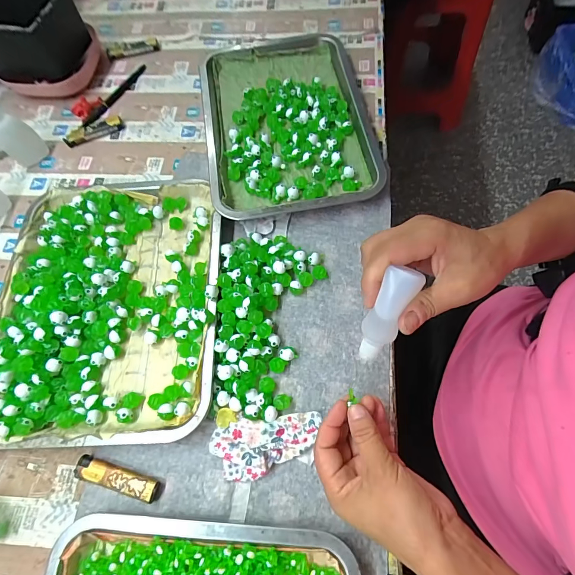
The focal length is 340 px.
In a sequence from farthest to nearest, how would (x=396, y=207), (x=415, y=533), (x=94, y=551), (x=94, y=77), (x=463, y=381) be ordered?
(x=396, y=207)
(x=94, y=77)
(x=463, y=381)
(x=94, y=551)
(x=415, y=533)

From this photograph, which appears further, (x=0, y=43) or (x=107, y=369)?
(x=0, y=43)

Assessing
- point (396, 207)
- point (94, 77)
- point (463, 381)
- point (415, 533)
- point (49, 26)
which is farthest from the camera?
point (396, 207)

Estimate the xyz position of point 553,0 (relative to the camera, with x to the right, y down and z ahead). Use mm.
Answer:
(904, -969, 1153)

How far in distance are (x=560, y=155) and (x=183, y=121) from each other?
1.246 meters

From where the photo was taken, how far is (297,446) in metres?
0.313

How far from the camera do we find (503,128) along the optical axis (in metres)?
1.157

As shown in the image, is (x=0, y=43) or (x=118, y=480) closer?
(x=118, y=480)

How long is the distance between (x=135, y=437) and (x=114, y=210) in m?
0.266

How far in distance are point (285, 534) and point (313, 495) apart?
3.9 cm

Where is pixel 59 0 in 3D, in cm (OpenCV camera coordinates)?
(-29.4, -37.0, 47.4)

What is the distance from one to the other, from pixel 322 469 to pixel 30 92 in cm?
63.8

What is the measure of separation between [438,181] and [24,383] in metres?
1.182

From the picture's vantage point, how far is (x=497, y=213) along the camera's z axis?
1.101 metres

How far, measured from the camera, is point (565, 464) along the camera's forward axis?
18.8 centimetres

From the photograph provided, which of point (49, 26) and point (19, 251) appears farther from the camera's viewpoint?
point (49, 26)

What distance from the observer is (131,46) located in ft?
1.819

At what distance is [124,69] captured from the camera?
54.4cm

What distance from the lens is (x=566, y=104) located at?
3.661 feet

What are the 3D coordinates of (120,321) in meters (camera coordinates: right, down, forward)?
(-0.180, 0.038, 0.379)

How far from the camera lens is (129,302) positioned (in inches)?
15.42

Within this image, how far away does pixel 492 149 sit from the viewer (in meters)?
1.148

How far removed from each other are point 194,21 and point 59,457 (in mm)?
623
